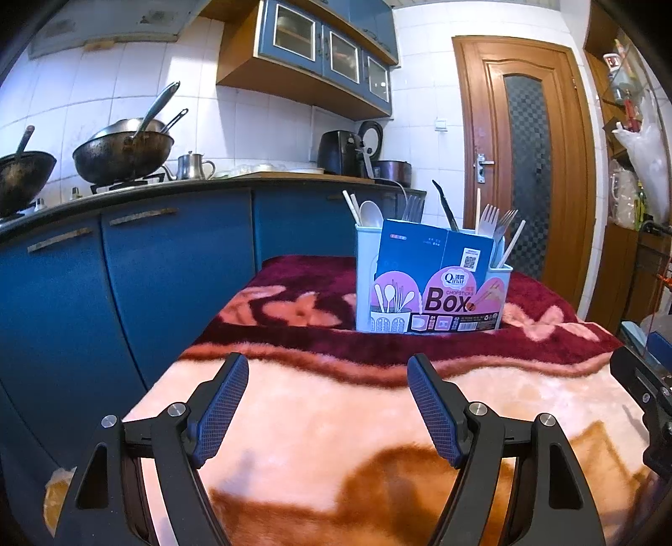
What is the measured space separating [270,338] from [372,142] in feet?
5.249

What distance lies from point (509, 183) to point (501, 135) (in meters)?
0.290

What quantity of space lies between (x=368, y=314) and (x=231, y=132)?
44.03 inches

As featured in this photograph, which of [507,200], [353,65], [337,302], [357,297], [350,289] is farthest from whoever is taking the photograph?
[507,200]

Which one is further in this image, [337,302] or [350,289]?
[350,289]

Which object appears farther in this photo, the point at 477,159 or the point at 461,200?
the point at 461,200

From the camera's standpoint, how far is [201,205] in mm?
506

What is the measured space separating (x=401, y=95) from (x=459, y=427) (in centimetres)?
189.3

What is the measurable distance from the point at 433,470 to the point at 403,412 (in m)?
0.053

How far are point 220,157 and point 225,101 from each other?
28.8 centimetres

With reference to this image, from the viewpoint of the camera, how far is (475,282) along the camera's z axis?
0.797ft

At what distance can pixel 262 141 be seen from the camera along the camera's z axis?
1103 millimetres

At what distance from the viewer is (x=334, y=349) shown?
0.790ft

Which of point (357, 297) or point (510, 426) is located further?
point (357, 297)

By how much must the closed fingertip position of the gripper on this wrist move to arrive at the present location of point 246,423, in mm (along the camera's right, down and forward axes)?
(-58, 60, 25)

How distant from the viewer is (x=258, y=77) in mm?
823

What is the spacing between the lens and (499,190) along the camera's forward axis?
117.2 cm

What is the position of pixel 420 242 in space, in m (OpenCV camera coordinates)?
(0.086, -0.043, 0.235)

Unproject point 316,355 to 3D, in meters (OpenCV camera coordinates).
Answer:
(-0.013, 0.062, 0.231)

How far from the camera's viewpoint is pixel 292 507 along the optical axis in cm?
9.9

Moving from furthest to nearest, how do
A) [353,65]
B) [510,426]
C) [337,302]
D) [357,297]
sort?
[353,65] > [337,302] > [357,297] > [510,426]

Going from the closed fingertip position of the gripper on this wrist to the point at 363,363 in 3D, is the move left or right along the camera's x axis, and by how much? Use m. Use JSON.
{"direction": "right", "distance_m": 0.029}

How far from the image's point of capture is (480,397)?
167 millimetres

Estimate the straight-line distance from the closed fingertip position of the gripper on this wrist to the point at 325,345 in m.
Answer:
0.120

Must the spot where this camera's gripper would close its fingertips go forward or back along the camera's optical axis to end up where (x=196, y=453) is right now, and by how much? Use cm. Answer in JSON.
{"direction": "back", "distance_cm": 7.2}

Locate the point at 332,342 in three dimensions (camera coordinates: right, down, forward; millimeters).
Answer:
(2, 54, 253)

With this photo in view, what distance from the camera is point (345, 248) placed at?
974 millimetres
